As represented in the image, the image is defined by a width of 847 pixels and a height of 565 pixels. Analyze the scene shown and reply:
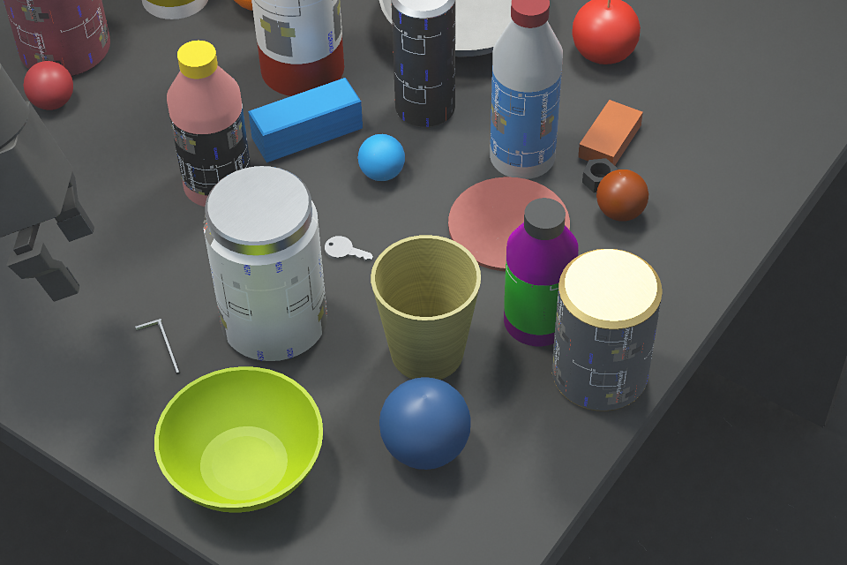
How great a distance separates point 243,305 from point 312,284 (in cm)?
5.4

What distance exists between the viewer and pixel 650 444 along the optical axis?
201.0cm

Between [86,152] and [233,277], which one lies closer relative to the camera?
[233,277]

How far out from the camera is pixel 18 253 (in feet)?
3.539

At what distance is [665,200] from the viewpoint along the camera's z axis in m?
1.343

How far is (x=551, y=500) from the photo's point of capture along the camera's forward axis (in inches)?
45.72

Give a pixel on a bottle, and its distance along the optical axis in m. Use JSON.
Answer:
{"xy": [536, 272], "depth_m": 1.181}

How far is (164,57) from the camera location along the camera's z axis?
146.2 centimetres

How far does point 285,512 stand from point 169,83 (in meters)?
0.465

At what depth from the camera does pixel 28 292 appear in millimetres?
1290

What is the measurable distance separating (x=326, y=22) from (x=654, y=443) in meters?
0.852

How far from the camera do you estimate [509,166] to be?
1.353 m

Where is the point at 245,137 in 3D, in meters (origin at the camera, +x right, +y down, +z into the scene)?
(-0.147, -0.120, 1.319)

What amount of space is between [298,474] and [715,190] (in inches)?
17.52

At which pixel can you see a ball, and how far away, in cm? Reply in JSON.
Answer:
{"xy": [424, 423], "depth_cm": 113.2}

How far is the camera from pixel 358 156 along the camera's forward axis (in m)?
1.346

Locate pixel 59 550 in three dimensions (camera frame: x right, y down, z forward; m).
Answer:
(-0.438, 0.323, 1.926)

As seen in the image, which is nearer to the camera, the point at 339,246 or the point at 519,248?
the point at 519,248

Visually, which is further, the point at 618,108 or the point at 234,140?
the point at 618,108
